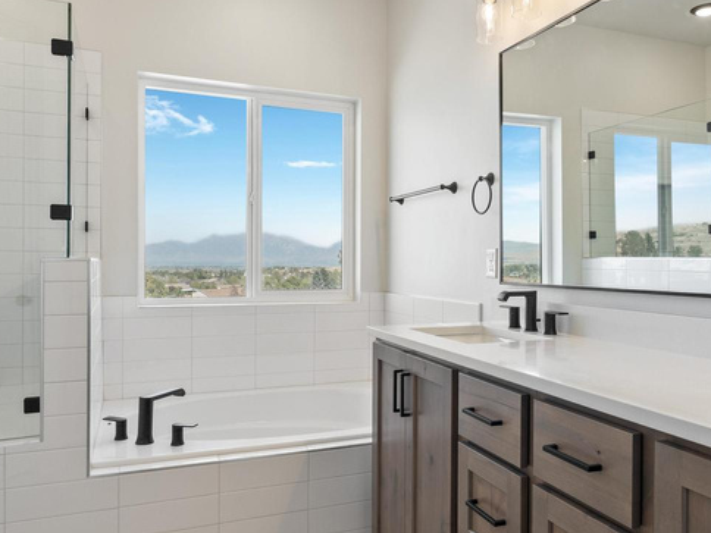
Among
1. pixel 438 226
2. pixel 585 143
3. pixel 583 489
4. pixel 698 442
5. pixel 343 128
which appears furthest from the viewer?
pixel 343 128

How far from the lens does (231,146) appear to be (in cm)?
349

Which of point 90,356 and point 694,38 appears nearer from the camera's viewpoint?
point 694,38

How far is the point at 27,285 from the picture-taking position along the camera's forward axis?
7.42 ft

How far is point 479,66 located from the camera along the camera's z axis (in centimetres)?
261

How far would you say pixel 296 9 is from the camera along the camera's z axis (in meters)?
3.44

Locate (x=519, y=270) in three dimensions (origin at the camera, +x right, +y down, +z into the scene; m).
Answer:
(0.63, 0.01, 2.36)

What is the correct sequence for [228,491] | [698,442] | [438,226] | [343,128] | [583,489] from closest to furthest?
[698,442] → [583,489] → [228,491] → [438,226] → [343,128]

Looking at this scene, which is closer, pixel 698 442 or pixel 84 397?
pixel 698 442

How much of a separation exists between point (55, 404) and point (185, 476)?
511mm

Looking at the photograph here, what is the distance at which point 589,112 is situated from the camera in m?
1.98

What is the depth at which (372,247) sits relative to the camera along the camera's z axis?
361 cm

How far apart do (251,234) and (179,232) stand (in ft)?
1.23

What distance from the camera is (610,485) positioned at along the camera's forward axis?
112cm

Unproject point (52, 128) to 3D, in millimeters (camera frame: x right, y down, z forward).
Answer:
(-1125, -521, 2460)

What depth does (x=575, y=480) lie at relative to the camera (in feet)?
4.01

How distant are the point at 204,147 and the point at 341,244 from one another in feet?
2.98

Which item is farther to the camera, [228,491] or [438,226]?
[438,226]

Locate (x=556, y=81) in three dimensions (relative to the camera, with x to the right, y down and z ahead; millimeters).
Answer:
(695, -637, 2119)

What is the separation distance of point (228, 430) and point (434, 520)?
1.68 m

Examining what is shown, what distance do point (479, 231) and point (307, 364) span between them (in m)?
1.32

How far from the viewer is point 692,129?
1.62m

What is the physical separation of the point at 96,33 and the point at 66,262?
144 centimetres
